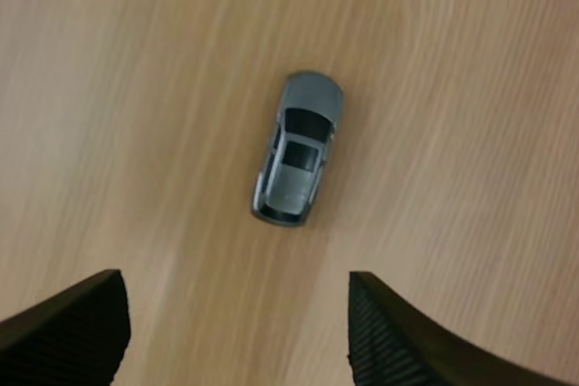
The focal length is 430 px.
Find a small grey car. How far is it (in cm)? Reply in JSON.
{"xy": [298, 148], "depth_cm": 17.6}
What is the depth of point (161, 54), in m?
0.19
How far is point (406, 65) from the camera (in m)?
0.20
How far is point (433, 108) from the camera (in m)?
0.20
